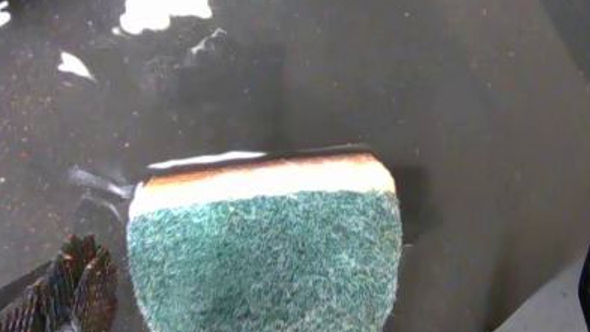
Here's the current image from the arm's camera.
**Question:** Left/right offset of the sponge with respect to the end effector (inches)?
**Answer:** 0.6 in to the left

